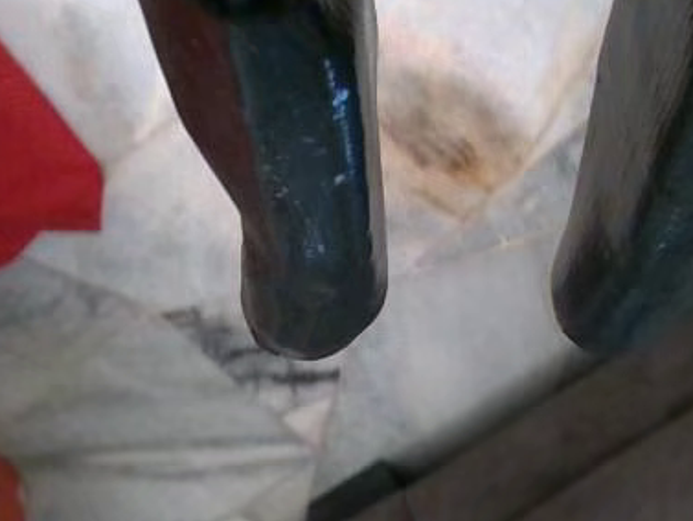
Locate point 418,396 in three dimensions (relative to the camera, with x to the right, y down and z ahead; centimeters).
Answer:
(8.8, 16.7, 87.3)

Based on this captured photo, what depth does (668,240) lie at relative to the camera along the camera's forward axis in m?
0.07

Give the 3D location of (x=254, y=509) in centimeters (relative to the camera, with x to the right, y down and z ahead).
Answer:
(-11.9, 32.2, 92.4)

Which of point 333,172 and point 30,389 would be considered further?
point 30,389

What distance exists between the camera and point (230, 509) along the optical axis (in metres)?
0.92

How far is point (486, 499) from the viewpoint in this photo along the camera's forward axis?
2.439 ft

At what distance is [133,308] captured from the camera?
77.0cm

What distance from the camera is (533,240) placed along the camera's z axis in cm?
79.2

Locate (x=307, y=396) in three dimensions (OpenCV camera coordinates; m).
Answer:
(-0.045, 0.162, 0.851)

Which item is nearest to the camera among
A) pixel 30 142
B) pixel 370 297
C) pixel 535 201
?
pixel 370 297

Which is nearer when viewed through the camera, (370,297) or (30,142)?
(370,297)

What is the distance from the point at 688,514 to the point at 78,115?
2.071ft

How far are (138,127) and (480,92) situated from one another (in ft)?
1.05

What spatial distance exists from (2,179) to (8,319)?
7.70 inches

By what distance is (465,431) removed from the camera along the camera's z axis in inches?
35.87

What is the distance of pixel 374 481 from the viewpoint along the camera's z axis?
0.88 metres

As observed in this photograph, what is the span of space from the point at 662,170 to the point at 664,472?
63.6 cm

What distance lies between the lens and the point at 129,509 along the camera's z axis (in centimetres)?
89.6

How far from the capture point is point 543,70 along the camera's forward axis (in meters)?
0.70

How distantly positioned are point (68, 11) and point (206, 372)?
0.38m

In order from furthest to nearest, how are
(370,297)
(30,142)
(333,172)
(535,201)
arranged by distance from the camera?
(535,201) → (30,142) → (370,297) → (333,172)

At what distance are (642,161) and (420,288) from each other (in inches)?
29.05

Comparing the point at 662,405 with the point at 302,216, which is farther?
the point at 662,405
